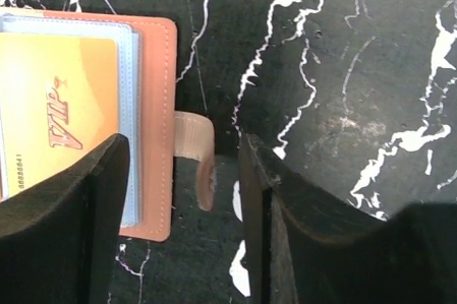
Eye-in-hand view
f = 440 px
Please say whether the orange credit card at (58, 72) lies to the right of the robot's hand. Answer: No.
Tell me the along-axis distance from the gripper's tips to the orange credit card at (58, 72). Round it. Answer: Around 4 centimetres.
